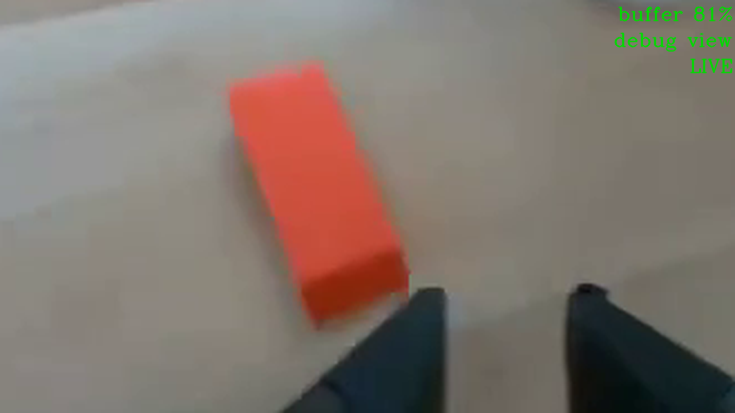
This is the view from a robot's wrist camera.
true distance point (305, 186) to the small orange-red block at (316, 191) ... 2 mm
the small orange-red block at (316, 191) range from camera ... 137 mm
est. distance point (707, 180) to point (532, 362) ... 54 mm
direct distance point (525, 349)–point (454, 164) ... 39 mm
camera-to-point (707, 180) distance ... 142 mm
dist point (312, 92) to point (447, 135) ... 28 mm
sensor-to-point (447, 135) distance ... 146 mm
